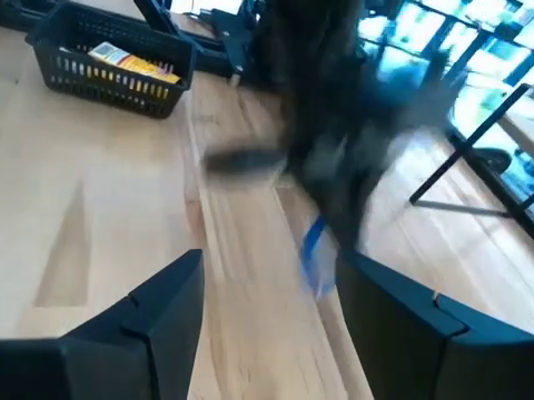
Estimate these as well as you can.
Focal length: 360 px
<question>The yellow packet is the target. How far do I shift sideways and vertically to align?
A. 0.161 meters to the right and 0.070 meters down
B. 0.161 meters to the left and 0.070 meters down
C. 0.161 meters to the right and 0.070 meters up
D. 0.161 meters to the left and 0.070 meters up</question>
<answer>D</answer>
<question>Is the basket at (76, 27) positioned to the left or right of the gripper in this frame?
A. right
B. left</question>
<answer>B</answer>
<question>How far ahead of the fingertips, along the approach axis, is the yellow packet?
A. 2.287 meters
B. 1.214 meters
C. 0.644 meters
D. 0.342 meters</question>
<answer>D</answer>
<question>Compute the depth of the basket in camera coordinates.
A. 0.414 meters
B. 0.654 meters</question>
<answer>A</answer>
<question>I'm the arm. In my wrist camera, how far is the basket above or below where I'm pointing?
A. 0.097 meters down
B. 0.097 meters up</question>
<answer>B</answer>
